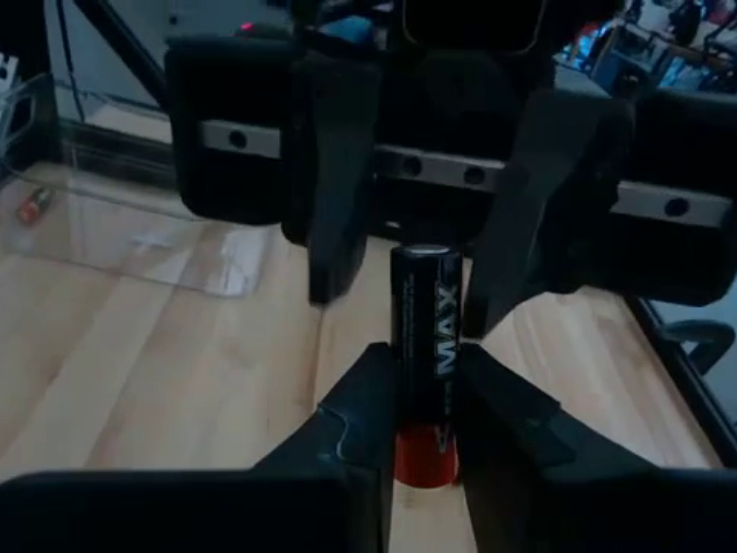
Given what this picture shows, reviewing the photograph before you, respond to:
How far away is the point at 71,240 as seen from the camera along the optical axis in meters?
0.46

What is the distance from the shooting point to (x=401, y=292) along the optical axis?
0.300 ft

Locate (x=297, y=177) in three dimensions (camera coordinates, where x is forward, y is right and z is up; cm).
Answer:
(15.9, -2.3, 3.1)

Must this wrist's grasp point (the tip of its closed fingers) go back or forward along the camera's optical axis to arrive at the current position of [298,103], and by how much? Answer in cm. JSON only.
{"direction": "forward", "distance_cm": 3.9}

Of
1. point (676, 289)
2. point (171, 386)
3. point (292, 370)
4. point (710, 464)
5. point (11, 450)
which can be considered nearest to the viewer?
point (676, 289)

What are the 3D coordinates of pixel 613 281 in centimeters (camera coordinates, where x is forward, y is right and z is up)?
(15.9, 7.8, -0.2)

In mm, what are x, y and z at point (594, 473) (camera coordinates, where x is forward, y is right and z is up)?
(56, 25, -22)

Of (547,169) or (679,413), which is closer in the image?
(547,169)

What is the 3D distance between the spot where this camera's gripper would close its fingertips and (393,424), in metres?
0.03

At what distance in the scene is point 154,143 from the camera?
23.31 inches

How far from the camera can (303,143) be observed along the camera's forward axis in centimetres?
15.2

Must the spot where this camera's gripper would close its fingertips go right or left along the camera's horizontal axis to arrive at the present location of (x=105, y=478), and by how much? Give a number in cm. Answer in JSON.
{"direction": "left", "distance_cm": 3.0}

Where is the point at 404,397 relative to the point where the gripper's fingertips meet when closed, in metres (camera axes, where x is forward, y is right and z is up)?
(-0.015, -0.004, -0.004)

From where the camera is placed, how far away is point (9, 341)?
1.190 ft

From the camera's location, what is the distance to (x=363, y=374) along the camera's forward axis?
88 mm

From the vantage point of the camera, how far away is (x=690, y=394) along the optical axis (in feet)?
1.68

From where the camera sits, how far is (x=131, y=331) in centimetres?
39.9

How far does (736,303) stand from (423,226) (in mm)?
3056

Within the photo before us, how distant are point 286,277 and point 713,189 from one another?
40.5 cm

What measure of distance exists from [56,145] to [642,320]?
2.289 feet

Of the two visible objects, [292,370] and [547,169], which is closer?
[547,169]

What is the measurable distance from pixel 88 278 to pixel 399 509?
1.053ft

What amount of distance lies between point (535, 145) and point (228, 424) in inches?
12.00

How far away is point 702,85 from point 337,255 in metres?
4.75

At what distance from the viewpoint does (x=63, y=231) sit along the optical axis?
0.47 m

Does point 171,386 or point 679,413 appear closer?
point 171,386

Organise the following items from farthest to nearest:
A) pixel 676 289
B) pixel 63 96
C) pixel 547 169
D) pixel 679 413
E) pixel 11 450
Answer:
pixel 63 96, pixel 679 413, pixel 11 450, pixel 676 289, pixel 547 169
